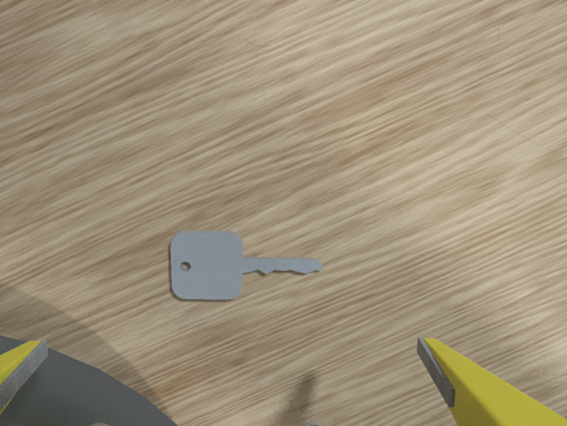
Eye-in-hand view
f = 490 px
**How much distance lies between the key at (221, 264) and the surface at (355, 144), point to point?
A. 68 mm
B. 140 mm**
A. 68 mm

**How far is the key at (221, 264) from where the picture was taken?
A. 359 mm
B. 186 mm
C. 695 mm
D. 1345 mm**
B. 186 mm

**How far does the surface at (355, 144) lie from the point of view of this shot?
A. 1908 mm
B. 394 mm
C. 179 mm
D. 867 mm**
C. 179 mm

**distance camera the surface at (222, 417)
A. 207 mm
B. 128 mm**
A. 207 mm

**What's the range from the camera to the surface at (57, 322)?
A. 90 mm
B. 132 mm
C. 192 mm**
C. 192 mm

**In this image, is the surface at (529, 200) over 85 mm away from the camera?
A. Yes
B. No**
A. Yes

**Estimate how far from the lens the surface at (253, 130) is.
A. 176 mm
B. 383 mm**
A. 176 mm

